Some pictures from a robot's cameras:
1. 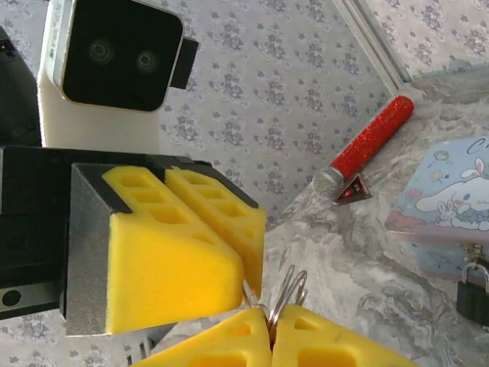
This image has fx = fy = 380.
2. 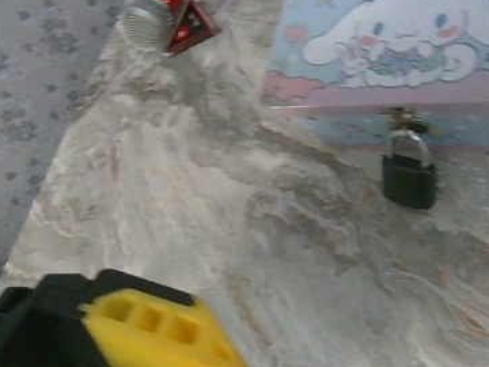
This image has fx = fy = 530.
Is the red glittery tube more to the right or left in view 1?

right

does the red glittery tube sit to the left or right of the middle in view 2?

left

